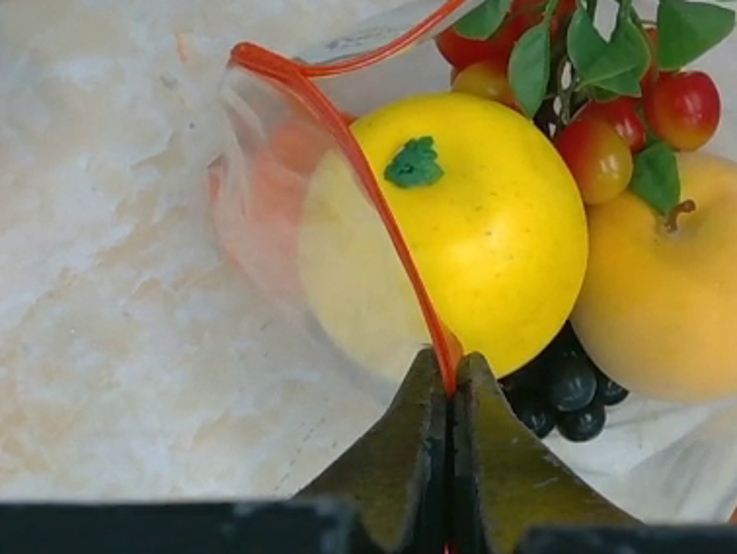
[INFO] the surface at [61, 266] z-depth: 355 millimeters.
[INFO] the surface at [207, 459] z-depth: 349 millimeters.
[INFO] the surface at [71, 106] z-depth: 366 millimeters.
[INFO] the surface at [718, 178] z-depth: 222 millimeters.
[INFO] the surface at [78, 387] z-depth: 348 millimeters.
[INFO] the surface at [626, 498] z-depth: 361 millimeters.
